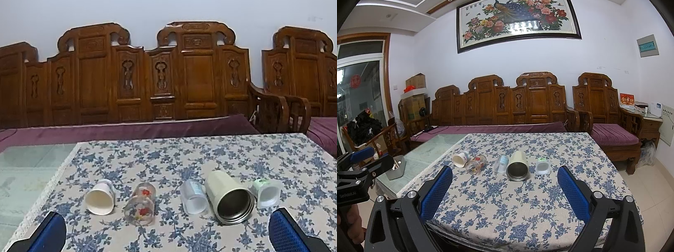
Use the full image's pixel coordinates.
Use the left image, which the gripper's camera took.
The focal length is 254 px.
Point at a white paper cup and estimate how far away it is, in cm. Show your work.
Pixel: (99, 199)
Edge pixels: (92, 188), (113, 210)
Span in the image = √((113 − 92)² + (210 − 188)²) = 30 px
True span ≈ 7.2 cm
Distance from the camera = focal length × true span ÷ span in the image = 254 × 7.2 ÷ 30 = 61.0 cm
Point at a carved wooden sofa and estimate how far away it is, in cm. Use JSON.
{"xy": [127, 92], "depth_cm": 164.4}
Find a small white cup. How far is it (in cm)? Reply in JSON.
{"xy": [267, 192], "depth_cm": 57.5}
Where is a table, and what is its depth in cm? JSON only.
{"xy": [12, 179], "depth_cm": 75.6}
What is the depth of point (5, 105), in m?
1.67
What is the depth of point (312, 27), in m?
1.53
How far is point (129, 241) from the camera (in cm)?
50.0
